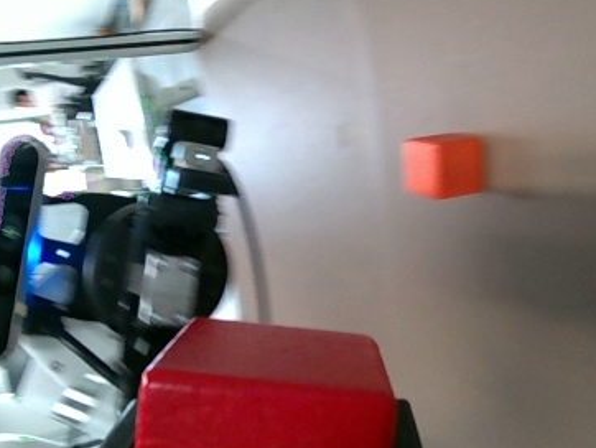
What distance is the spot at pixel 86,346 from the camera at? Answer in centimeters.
29.2 centimeters.
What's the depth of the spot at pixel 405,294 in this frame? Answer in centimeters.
71.3 centimeters.
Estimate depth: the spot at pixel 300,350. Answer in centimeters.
15.5 centimeters.
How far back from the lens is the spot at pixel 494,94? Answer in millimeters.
514 millimeters.
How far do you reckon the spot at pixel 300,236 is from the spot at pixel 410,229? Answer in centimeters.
33.2 centimeters.
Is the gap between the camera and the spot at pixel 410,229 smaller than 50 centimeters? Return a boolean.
False
